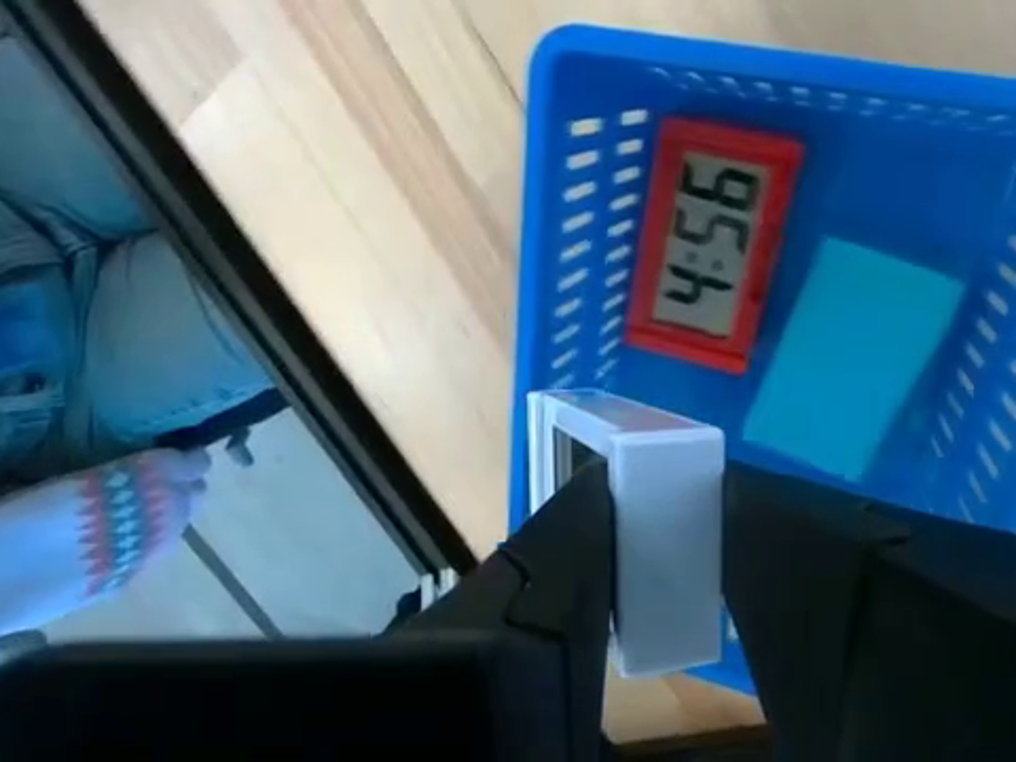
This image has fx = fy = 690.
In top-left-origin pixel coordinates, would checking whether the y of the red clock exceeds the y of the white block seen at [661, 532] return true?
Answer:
No.
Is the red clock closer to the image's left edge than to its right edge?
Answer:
No.
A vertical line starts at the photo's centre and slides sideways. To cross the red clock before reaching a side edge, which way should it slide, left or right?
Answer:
Right.
